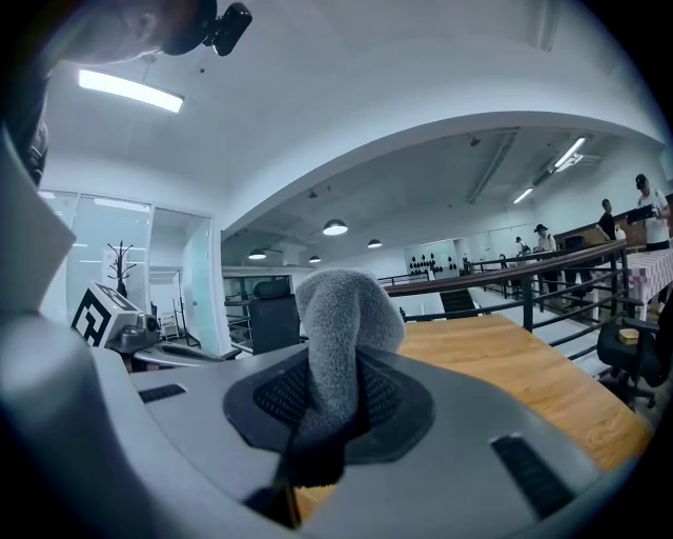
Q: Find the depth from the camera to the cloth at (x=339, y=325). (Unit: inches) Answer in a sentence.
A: The cloth at (x=339, y=325) is at a depth of 4in.
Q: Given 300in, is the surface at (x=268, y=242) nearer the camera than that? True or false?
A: True.
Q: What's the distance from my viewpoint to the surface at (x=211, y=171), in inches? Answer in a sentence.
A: The surface at (x=211, y=171) appears at a camera distance of 76in.
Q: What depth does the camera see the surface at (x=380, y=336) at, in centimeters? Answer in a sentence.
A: Looking through the camera, the surface at (x=380, y=336) is about 10cm away.
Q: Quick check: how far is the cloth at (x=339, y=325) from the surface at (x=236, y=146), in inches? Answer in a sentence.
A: The cloth at (x=339, y=325) and the surface at (x=236, y=146) sit about 105in from each other.
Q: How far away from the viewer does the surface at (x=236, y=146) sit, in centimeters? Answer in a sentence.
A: The z-distance from the camera to the surface at (x=236, y=146) is 165cm.
